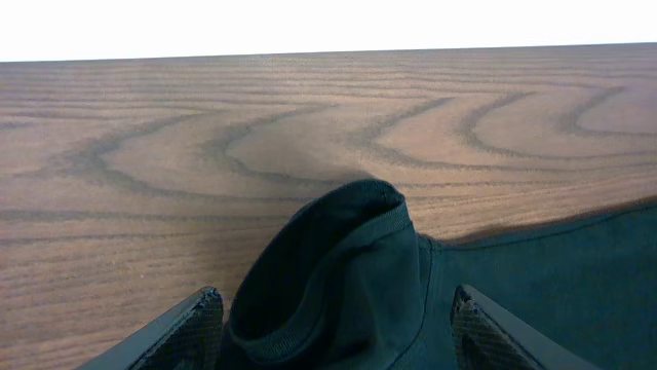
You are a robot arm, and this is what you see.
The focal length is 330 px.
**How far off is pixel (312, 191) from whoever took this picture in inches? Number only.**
9.4

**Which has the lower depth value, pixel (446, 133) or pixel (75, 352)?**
pixel (75, 352)

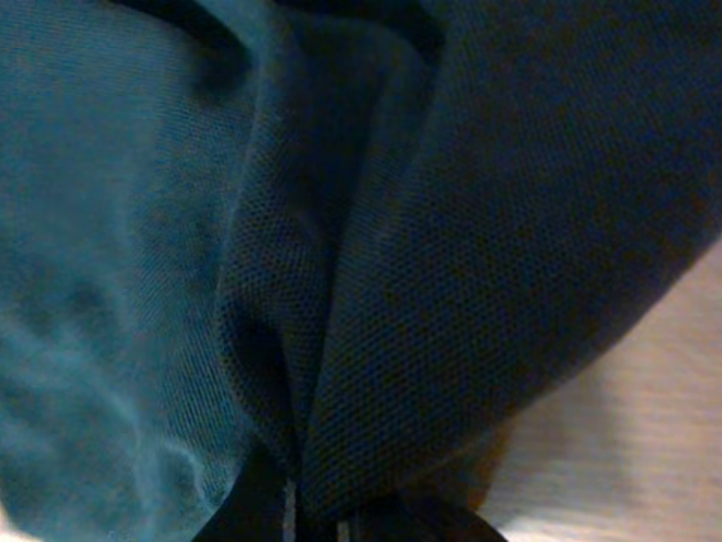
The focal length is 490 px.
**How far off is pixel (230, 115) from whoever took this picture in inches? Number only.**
5.7

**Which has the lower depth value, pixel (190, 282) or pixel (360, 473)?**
pixel (360, 473)

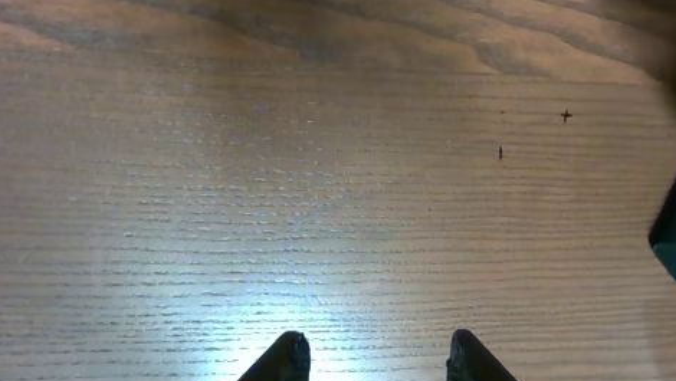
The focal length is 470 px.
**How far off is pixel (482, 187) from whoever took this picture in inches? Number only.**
8.4

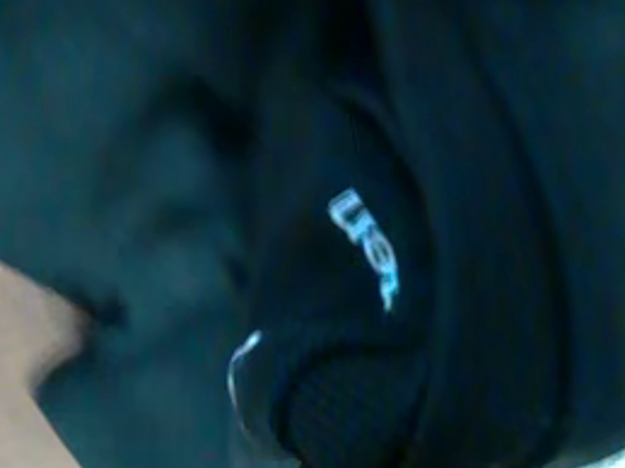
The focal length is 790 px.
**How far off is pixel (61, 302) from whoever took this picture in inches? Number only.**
9.4

